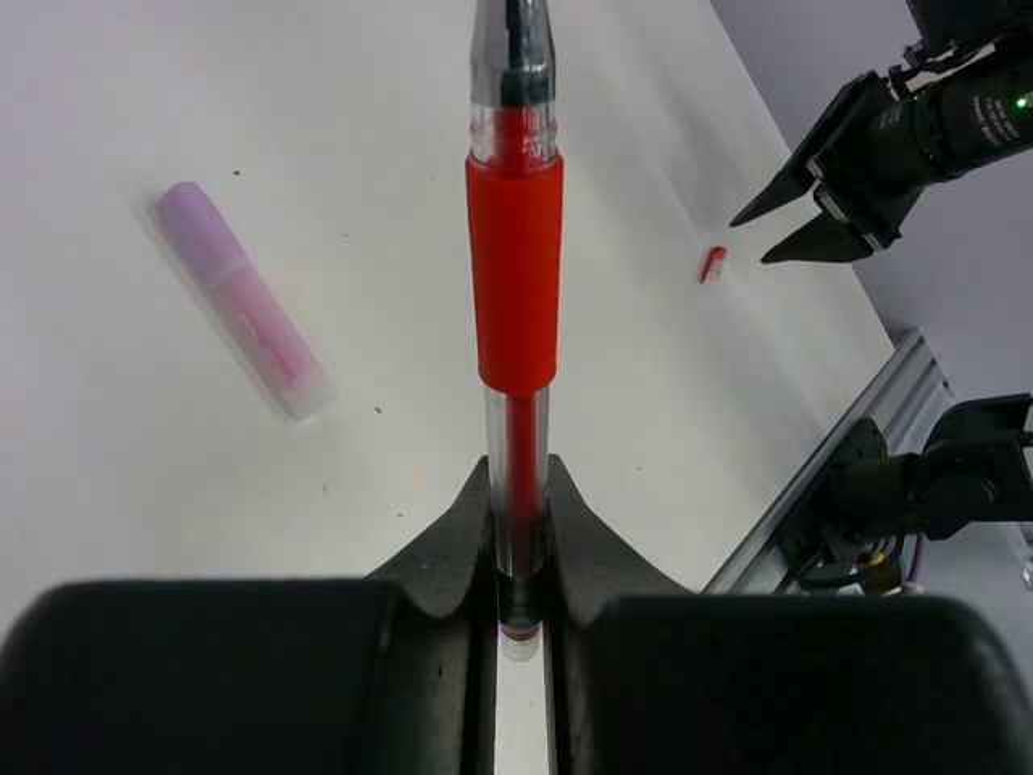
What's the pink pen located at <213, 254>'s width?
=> Approximately 2.5 cm
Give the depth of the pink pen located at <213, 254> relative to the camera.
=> Approximately 28.1 cm
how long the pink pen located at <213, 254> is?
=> Approximately 11.6 cm
